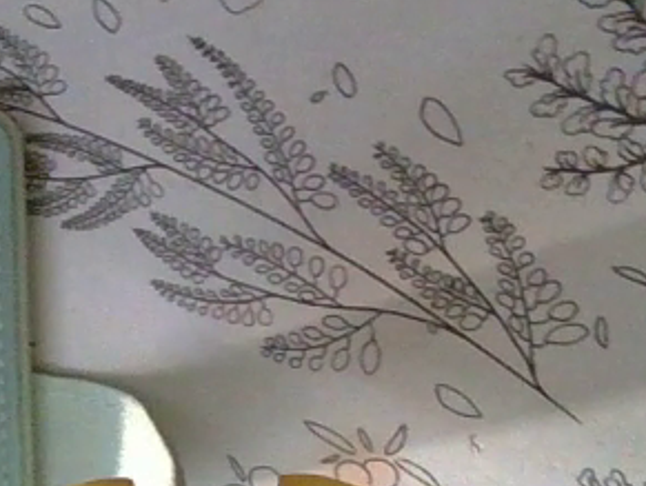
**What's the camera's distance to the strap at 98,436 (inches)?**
Maybe 5.2in.

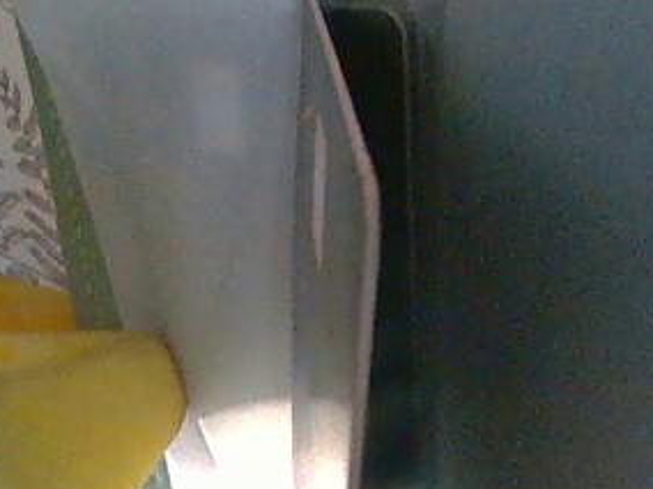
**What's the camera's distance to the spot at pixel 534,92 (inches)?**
Maybe 3.5in.

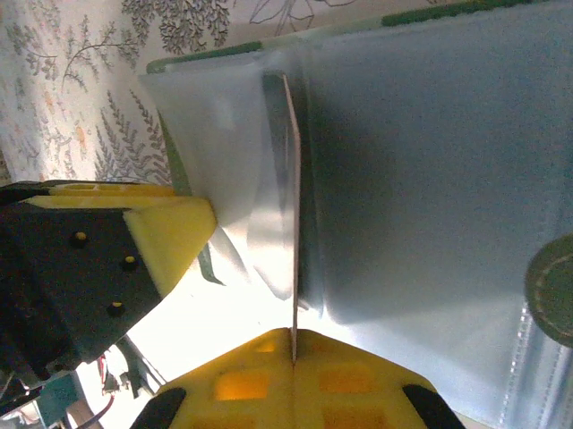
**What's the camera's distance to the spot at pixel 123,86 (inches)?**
Maybe 7.4in.

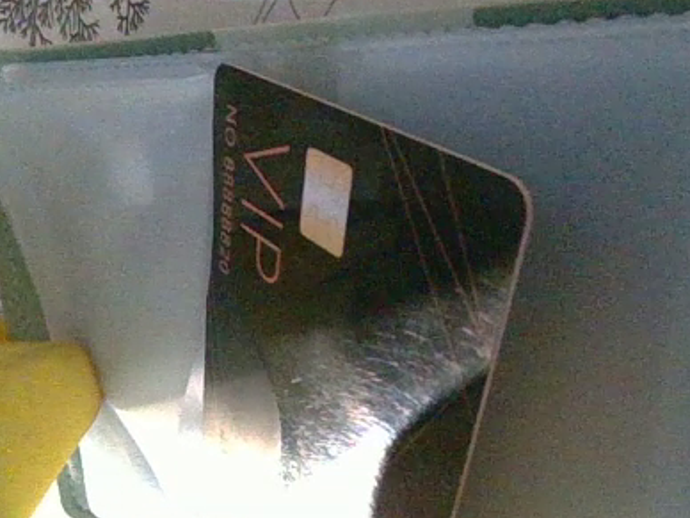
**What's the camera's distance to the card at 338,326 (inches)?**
Maybe 3.4in.

